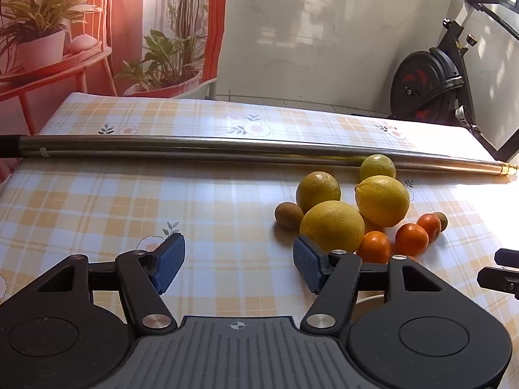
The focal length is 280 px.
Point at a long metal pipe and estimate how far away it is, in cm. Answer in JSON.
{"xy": [209, 148], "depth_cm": 31.6}
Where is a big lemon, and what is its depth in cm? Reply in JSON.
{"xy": [333, 224], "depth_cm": 22.0}
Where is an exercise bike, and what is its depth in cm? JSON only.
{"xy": [431, 83], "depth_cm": 103.2}
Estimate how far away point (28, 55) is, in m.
0.507
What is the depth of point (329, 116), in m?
0.464
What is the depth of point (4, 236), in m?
0.208
